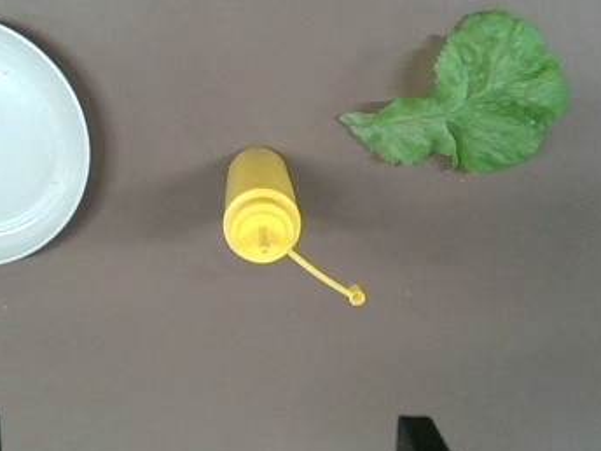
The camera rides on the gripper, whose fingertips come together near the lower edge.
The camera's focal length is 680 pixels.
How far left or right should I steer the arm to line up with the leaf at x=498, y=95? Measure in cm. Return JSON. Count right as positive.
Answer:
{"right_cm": 20.6}
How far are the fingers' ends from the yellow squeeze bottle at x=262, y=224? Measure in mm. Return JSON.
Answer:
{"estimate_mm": 239}
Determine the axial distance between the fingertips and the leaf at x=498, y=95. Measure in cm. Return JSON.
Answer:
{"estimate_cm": 36.6}
